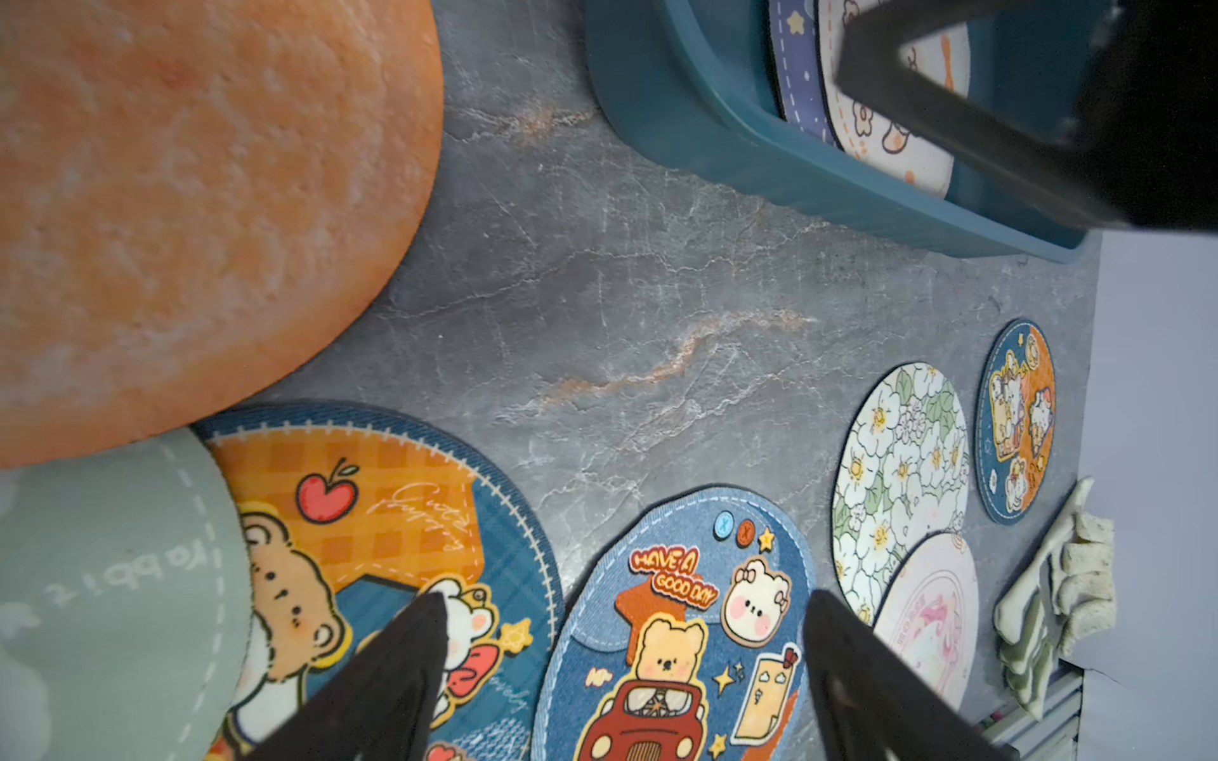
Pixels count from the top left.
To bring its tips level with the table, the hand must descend 8.5 centimeters.
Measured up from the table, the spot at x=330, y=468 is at 0.0 centimeters.
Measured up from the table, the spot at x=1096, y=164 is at 13.3 centimeters.
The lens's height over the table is 16.5 centimeters.
